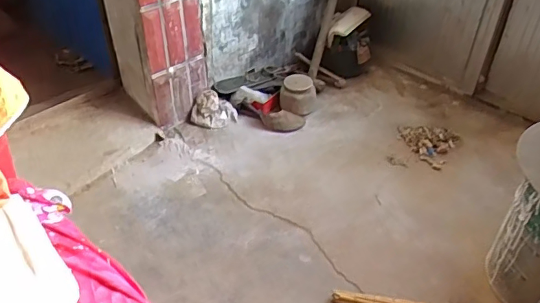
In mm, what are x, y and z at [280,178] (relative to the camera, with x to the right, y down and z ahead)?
(32, 80, 1417)

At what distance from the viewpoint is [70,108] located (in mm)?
1537

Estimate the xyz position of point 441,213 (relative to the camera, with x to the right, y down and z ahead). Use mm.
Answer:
(496, 180, 1367)

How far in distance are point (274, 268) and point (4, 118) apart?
721 mm

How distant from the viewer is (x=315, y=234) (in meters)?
1.270

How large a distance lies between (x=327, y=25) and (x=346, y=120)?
411 mm

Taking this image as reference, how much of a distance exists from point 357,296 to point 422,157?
644 mm

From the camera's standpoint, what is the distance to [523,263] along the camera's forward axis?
1054mm

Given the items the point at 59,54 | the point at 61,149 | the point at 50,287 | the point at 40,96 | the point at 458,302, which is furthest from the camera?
the point at 59,54

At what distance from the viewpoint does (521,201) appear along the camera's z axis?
40.92 inches

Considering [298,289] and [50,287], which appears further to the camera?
[298,289]

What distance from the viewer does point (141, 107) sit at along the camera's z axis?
1.581 metres

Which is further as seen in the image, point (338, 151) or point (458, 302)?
point (338, 151)

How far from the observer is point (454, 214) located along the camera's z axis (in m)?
1.350

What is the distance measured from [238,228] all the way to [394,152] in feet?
2.005

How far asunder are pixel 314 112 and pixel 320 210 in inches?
20.09

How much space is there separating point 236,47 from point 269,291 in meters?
0.883

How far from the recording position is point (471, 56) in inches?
67.38

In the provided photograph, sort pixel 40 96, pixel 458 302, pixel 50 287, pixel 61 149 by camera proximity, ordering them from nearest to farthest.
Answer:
pixel 50 287
pixel 458 302
pixel 61 149
pixel 40 96

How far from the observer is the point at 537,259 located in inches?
40.04

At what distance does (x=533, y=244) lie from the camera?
1.011 metres

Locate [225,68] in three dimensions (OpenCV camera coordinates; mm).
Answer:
(-157, -287, 1653)

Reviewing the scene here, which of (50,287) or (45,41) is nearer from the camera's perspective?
(50,287)
